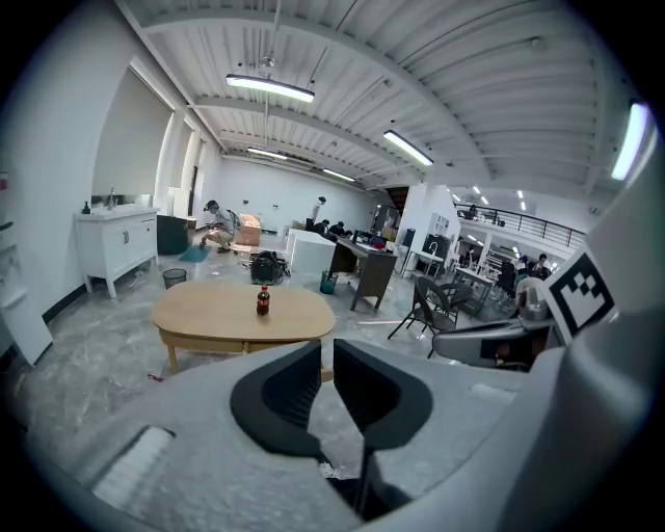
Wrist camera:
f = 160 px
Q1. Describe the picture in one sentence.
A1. A fisheye view past a black gripper shows a large white-walled room with a bottle of dark drink on an oval wooden table, a white cabinet with a sink, desks, chairs and several people in the background.

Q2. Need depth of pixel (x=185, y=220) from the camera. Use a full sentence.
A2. From where the picture was taken, pixel (x=185, y=220) is about 1.93 meters away.

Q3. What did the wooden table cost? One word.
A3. Unknown

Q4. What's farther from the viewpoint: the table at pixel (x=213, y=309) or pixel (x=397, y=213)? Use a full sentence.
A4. Out of the table at pixel (x=213, y=309) and pixel (x=397, y=213), the one further from the camera is pixel (x=397, y=213).

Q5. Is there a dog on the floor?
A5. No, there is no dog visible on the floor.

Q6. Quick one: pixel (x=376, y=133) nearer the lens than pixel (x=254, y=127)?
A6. Yes.

